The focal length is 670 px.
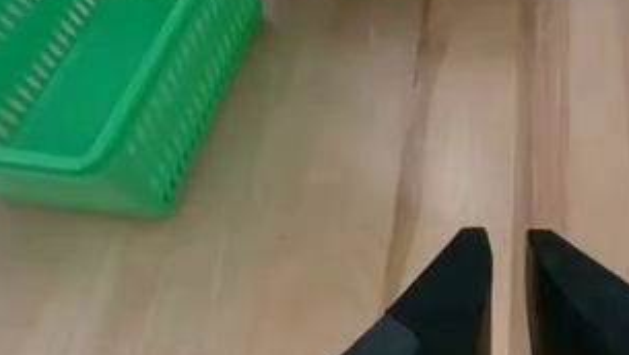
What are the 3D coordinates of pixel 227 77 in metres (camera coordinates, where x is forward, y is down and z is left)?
(0.338, -0.049, 0.040)

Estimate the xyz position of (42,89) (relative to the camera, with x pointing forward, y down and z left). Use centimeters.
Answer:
(35.2, -4.3, 12.9)

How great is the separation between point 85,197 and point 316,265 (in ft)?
0.314

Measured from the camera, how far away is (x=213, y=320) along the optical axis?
0.276m

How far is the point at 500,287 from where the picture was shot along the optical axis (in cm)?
24.6

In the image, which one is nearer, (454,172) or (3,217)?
(454,172)

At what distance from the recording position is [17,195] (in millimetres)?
316

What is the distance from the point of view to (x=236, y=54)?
34.0cm

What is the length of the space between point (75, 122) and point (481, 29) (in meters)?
0.200

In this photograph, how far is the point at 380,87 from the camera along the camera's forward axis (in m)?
0.315

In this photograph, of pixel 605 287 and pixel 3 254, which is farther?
pixel 3 254

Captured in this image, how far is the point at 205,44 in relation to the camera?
307 millimetres

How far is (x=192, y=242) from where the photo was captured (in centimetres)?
29.8

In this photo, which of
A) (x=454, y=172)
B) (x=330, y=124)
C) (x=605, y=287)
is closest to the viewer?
(x=605, y=287)

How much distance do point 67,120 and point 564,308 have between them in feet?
1.009

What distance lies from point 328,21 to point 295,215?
0.373 feet

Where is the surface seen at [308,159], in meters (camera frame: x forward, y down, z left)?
(0.305, -0.008, 0.001)

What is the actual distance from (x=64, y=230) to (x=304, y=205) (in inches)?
4.27

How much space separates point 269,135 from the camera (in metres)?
0.319

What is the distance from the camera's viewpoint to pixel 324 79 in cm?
32.8

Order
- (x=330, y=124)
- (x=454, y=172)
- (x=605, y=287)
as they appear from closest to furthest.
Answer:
1. (x=605, y=287)
2. (x=454, y=172)
3. (x=330, y=124)

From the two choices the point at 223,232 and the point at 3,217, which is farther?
the point at 3,217

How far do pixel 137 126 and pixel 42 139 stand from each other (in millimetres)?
92
